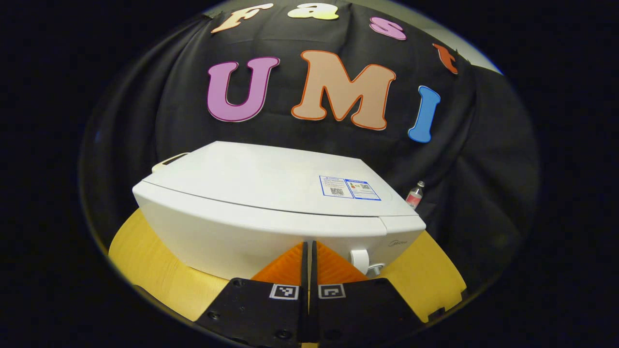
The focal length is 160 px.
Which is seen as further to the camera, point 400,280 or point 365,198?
point 400,280

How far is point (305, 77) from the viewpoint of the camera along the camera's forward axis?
41.6 cm

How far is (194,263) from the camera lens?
172 millimetres

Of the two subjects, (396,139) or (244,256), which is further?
(396,139)

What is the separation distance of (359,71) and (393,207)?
0.507 metres

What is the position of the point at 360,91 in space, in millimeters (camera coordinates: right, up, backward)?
(173, 333, -428)

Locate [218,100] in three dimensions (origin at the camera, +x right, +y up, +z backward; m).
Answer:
(-0.363, 0.349, -0.468)

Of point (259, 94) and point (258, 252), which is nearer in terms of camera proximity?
point (258, 252)

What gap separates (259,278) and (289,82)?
565 mm

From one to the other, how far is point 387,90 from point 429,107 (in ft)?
0.711

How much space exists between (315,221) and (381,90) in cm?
54.6

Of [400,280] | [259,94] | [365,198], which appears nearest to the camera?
[365,198]

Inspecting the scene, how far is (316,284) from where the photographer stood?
0.072 meters

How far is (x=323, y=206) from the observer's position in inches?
6.56

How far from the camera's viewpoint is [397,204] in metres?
0.192

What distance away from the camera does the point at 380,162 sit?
55.7 centimetres

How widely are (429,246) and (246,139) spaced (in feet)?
2.716

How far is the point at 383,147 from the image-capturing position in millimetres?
527

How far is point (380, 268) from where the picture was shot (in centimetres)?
18.9

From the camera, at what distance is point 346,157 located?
0.379 metres

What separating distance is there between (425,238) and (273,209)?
0.607 metres

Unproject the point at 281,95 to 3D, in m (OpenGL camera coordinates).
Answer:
(-0.093, 0.317, -0.456)

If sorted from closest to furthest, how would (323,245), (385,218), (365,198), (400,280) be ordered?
(323,245)
(385,218)
(365,198)
(400,280)
